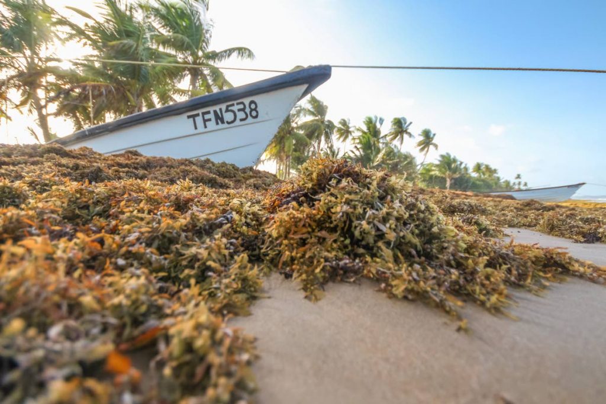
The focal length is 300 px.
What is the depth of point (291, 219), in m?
1.99
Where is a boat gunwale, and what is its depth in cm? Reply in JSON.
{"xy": [208, 101], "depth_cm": 498.0}
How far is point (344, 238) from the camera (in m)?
1.95
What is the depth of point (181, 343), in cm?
134.0
